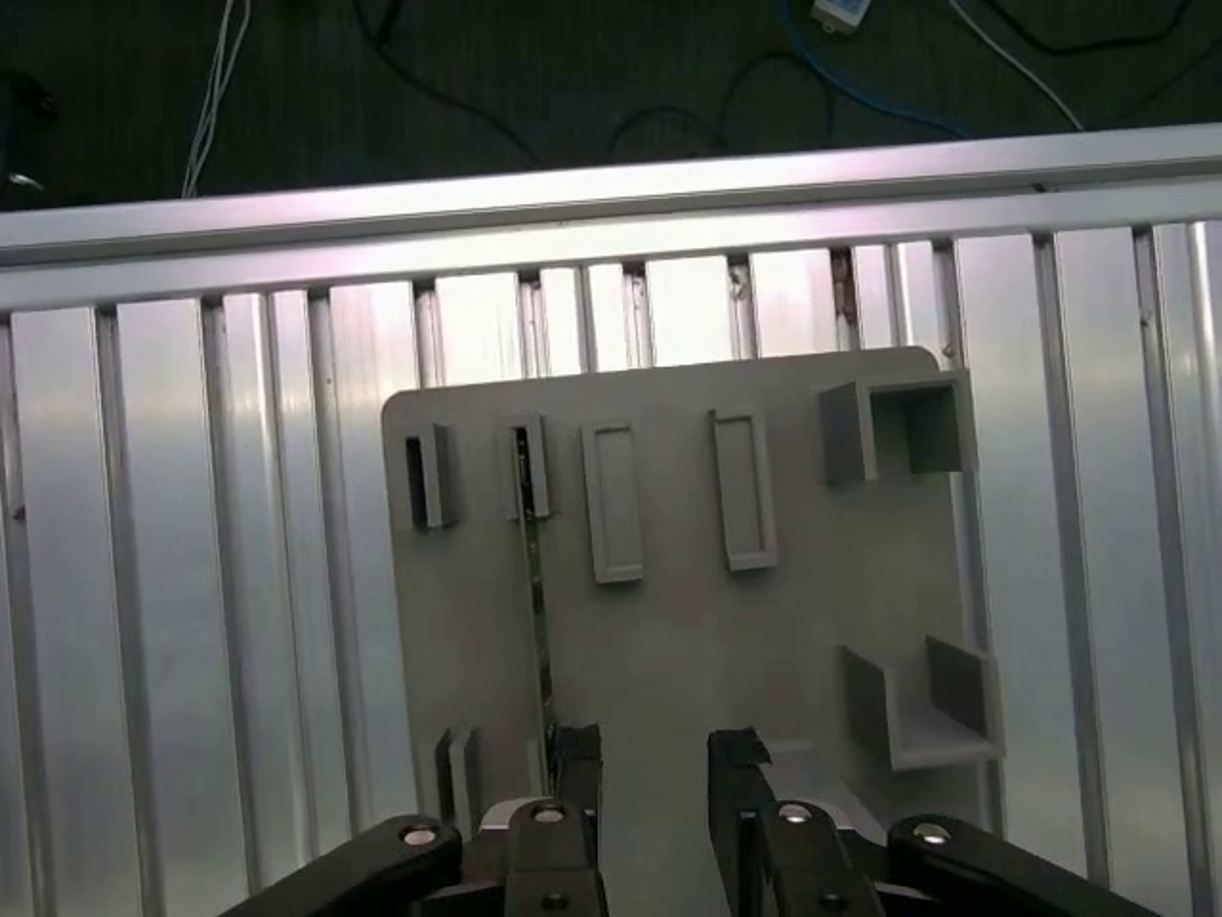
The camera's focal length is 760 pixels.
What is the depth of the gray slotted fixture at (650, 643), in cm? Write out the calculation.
True size ≈ 20.6 cm
Endpoints: (405, 666), (962, 616)
Size in the image = √((962 - 405)² + (666 - 616)²) = 559 px
Distance = focal length · true size / size in the image = 760 · 20.6 / 559 = 28.0 cm
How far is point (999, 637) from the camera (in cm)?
28.7
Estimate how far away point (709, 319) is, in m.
0.286
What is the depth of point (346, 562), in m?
0.284
